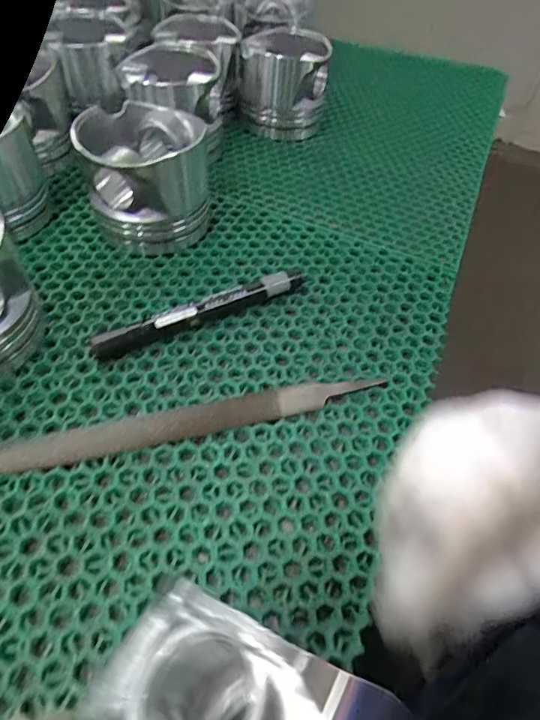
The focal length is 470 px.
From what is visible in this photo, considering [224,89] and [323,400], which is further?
[224,89]

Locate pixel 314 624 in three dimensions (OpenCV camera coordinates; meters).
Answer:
(0.020, 0.117, 0.207)

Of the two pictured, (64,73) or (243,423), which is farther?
(64,73)

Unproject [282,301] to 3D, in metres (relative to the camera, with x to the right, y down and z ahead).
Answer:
(0.009, -0.041, 0.327)

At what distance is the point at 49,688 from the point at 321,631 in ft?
0.370

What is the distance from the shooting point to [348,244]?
1.213ft

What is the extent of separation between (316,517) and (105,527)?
104 mm

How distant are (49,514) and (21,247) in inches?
8.26

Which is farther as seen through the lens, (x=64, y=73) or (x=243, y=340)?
(x=64, y=73)

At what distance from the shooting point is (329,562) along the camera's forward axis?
0.223 meters

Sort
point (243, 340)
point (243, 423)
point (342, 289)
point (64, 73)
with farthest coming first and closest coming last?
point (64, 73) → point (342, 289) → point (243, 340) → point (243, 423)

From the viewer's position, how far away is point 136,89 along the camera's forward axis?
0.377 m

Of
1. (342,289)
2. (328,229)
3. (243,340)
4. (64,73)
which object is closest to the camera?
(243,340)

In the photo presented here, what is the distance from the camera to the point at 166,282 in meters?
0.330

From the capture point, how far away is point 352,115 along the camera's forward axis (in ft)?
1.715

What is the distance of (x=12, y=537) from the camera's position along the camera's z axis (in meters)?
0.220

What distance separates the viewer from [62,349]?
28.7cm

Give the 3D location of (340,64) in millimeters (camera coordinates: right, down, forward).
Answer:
(81, -337, 533)

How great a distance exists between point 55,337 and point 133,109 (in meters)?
0.174

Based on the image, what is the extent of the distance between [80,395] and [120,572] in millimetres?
103

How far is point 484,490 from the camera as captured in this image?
0.158 metres

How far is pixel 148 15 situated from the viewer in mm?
541

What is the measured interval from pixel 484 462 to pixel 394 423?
0.105 metres
